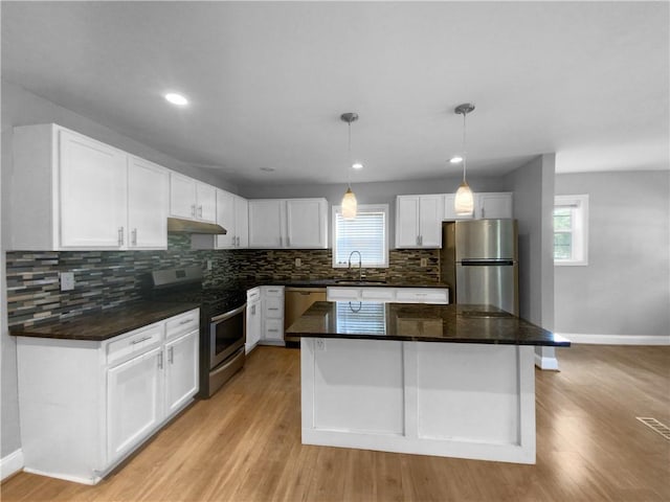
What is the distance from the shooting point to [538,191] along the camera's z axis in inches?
135

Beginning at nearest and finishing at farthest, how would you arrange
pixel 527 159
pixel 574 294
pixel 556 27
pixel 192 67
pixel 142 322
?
pixel 556 27, pixel 192 67, pixel 142 322, pixel 527 159, pixel 574 294

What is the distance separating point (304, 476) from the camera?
1.78m

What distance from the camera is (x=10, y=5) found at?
1.24 meters

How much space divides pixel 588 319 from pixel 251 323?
4.89 meters

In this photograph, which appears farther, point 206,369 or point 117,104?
point 206,369

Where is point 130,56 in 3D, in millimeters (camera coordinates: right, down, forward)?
(-1108, -1051, 1561)

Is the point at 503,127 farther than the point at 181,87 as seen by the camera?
Yes

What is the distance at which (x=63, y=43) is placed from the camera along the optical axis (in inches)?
57.7

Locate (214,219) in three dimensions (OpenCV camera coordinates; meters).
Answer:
(-1.48, -0.39, 3.52)

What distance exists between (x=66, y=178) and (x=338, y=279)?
134 inches

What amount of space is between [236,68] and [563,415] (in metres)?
3.58

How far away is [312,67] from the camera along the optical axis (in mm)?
1659

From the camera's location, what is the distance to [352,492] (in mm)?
1660

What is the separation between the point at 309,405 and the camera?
208 centimetres

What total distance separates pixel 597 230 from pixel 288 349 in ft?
15.8

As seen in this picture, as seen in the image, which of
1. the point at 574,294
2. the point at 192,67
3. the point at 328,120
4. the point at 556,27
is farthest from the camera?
the point at 574,294

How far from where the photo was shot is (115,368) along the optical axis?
1778 mm

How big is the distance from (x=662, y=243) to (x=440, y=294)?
3393 mm

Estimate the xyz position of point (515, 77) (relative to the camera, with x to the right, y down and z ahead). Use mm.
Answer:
(1114, -1069, 1778)

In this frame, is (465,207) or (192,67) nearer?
(192,67)

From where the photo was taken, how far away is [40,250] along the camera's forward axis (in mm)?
1770

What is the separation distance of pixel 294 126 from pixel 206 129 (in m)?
0.78
